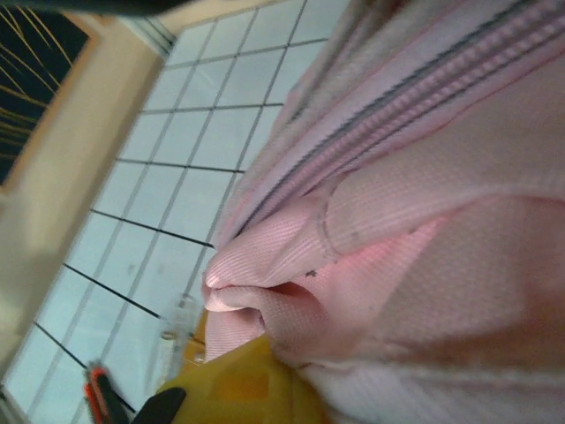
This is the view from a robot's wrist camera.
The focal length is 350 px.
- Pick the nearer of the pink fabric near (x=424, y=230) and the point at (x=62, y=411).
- The pink fabric near (x=424, y=230)
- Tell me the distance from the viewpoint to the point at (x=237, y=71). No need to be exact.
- 0.53 m
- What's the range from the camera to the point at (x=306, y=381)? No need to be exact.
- 0.06 m
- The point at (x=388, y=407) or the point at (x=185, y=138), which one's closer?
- The point at (x=388, y=407)
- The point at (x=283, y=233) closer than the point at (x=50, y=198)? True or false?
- True
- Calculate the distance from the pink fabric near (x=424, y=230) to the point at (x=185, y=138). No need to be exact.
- 0.51 m
